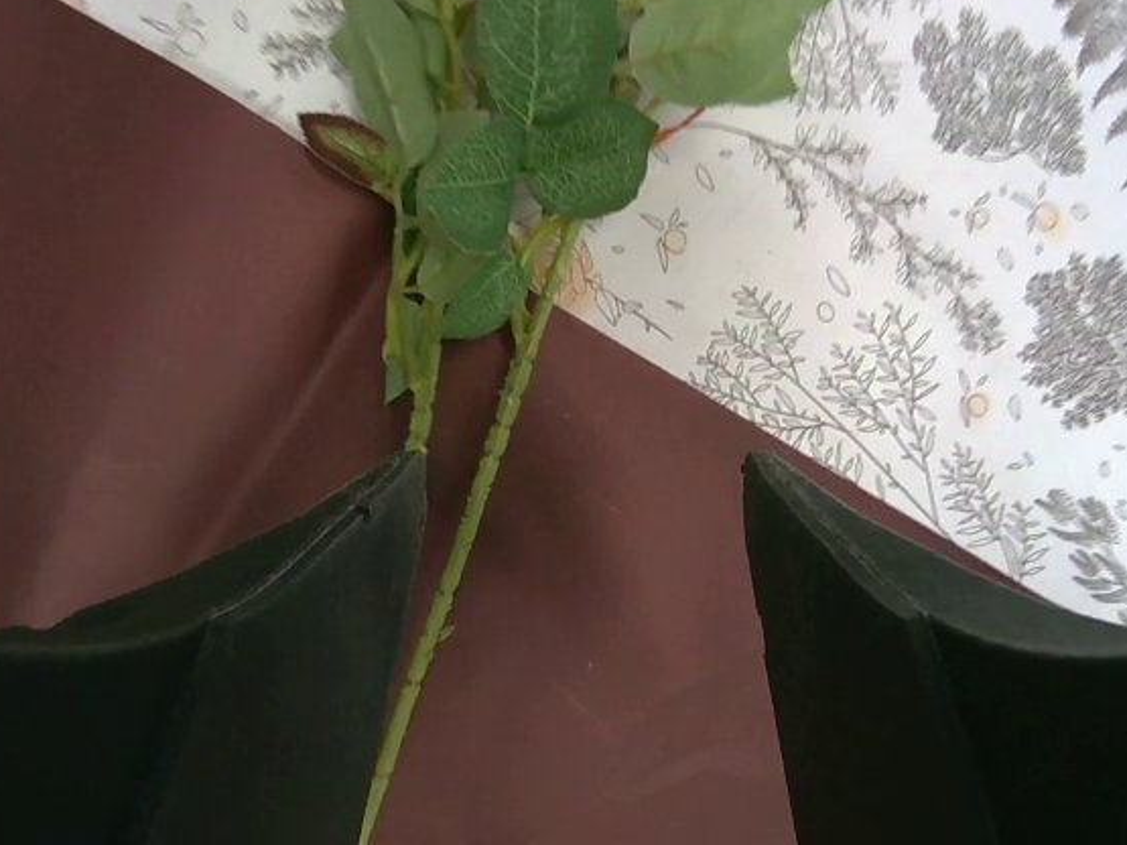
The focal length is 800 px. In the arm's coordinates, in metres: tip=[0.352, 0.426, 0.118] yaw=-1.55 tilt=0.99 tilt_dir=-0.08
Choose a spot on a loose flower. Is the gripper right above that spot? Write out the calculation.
Loose flower: at (500, 425)
Where the gripper would land: (538, 465)
Error right in the image ~ -0.013 m
Error up in the image ~ 0.011 m
Image right, in the arm's axes = (cos(yaw), sin(yaw)) = (cos(-1.55), sin(-1.55)) = (0.021, -1.000)
Image up, in the arm's axes = (-sin(yaw), cos(yaw)) = (1.000, 0.021)
Move = error right * image right + error up * image up = -0.013 * (0.021, -1.000) + 0.011 * (1.000, 0.021) = (0.011, 0.013) m
New position = tip + move = (0.352, 0.426) + (0.011, 0.013) = (0.363, 0.439) m
Distance to move = sqrt(0.011**2 + 0.013**2) = 0.017 m
Lined up (within 0.02 m)? 0.017 < 0.02, so yes
